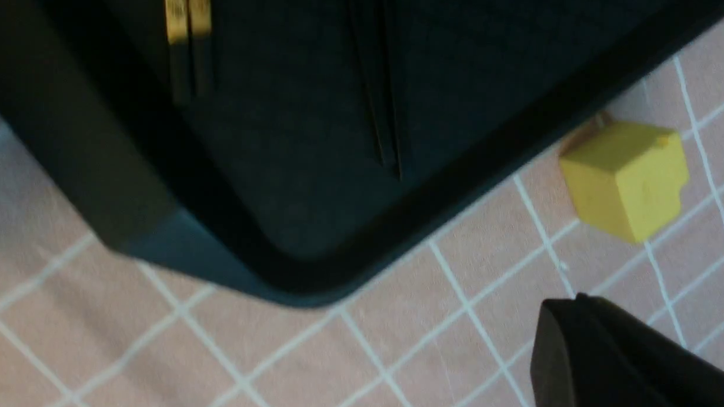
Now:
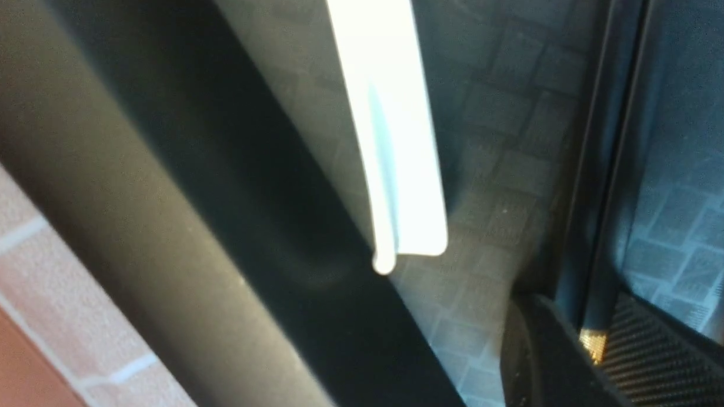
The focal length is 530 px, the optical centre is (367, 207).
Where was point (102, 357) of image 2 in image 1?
out of view
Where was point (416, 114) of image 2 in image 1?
out of view
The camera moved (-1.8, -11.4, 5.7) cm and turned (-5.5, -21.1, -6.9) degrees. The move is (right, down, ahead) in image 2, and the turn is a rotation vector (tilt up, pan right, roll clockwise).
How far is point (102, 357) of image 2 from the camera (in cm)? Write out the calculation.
Match in image 1: out of view, so can't triangulate
Estimated depth: about 13.8 cm
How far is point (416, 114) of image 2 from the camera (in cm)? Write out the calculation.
Match in image 1: out of view, so can't triangulate
Estimated depth: about 9.1 cm
